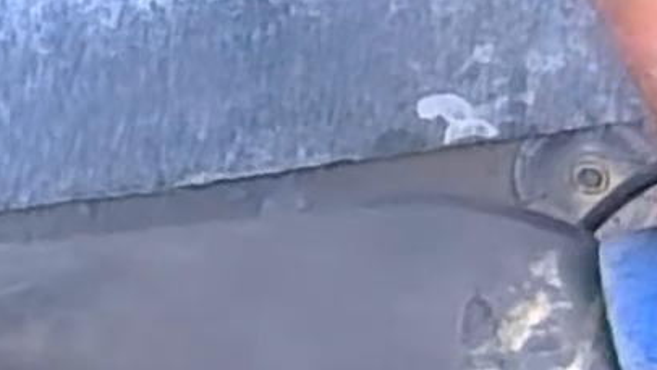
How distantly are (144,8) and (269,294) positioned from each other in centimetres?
52.1

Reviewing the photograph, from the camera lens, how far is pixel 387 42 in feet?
2.789

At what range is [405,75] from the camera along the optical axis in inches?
33.77

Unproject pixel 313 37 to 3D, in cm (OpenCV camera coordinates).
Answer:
(-1.1, -10.4, 84.2)

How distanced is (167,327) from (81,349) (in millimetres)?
25

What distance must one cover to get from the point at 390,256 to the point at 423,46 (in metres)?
0.532

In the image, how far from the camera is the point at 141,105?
32.81 inches

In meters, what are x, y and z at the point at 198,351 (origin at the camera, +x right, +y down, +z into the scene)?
(-0.035, 0.044, 0.327)

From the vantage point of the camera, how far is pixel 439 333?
315 mm

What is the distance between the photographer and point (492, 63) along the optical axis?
33.95 inches

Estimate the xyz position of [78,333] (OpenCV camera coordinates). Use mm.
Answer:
(-70, 41, 342)

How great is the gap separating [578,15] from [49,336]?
59.9cm

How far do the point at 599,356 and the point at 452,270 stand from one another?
0.045m

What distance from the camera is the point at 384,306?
32.4 cm

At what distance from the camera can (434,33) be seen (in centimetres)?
85.3

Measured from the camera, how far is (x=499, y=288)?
32.0 cm

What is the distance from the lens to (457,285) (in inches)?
12.68

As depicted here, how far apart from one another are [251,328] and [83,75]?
52.9 centimetres
